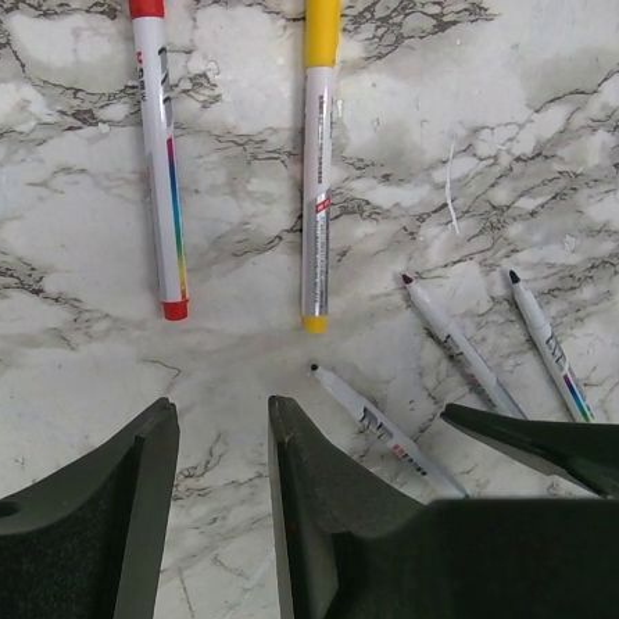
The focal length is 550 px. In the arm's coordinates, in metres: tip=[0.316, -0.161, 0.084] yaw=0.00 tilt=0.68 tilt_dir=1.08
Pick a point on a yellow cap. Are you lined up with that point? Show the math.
Yellow cap: pixel (318, 56)
Spot straight below the gripper: (165, 340)
Gap right in the picture ~ 0.057 m
Gap up in the picture ~ 0.102 m
Picture right, in the arm's axes = (cos(yaw), sin(yaw)) = (cos(0.00), sin(0.00)) = (1.000, 0.000)
Picture up, in the arm's axes = (-sin(yaw), cos(yaw)) = (0.000, 1.000)
Move = gap right * picture right + gap up * picture up = 0.057 * (1.000, 0.000) + 0.102 * (0.000, 1.000) = (0.057, 0.102) m
Target = tip + move = (0.316, -0.161) + (0.057, 0.102) = (0.373, -0.059) m
Distance to move = sqrt(0.057**2 + 0.102**2) = 0.117 m
Lined up (within 0.02 m)? 0.117 >= 0.02, so no
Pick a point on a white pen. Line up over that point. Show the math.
White pen: pixel (444, 329)
Spot straight below the gripper: (165, 340)
Gap right in the picture ~ 0.127 m
Gap up in the picture ~ -0.006 m (as if seen from straight overhead; perspective puts the point's pixel above the landing spot)
Picture right, in the arm's axes = (cos(yaw), sin(yaw)) = (cos(0.00), sin(0.00)) = (1.000, 0.000)
Picture up, in the arm's axes = (-sin(yaw), cos(yaw)) = (0.000, 1.000)
Move = gap right * picture right + gap up * picture up = 0.127 * (1.000, 0.000) + (-0.006) * (0.000, 1.000) = (0.127, -0.006) m
Target = tip + move = (0.316, -0.161) + (0.127, -0.006) = (0.443, -0.167) m
Distance to move = sqrt(0.127**2 + (-0.006)**2) = 0.127 m
Lined up to begin with (within 0.02 m)? 0.127 >= 0.02, so no
